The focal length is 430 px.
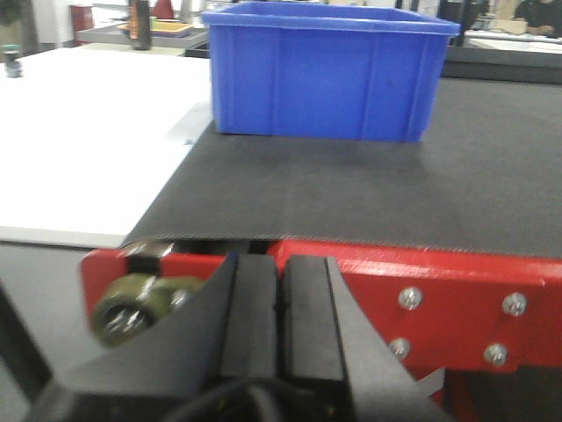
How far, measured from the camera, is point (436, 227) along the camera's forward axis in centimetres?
42.2

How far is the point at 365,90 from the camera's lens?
59.9 cm

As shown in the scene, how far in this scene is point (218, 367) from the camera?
0.079m

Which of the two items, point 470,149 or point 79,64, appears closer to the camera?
point 470,149

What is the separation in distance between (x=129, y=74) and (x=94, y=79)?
8.0 centimetres

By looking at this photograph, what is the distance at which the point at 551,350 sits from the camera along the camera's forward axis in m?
0.352

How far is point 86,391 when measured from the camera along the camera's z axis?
0.201ft

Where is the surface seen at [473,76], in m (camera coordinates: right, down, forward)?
(0.536, -0.307, 1.157)

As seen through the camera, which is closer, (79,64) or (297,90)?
(297,90)

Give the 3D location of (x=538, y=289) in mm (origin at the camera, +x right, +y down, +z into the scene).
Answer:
(206, 75, 337)

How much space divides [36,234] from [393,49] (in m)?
0.475

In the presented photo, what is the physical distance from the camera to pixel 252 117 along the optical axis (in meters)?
0.619

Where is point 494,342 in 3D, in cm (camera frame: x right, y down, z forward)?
(17.9, 12.0, 35.0)

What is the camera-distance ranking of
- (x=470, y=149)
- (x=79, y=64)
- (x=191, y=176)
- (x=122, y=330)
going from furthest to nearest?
(x=79, y=64), (x=470, y=149), (x=191, y=176), (x=122, y=330)

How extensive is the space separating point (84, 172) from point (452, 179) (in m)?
0.457

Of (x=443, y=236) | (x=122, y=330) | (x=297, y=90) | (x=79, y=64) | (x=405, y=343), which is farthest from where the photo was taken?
(x=79, y=64)

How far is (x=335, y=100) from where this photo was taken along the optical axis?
0.607 metres

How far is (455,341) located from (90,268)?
0.982 feet

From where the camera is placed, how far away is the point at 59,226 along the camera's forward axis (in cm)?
42.6

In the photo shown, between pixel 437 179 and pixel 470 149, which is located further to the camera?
pixel 470 149

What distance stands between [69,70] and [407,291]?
101.1cm

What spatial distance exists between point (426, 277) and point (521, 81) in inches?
41.18

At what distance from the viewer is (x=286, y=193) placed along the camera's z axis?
1.563ft
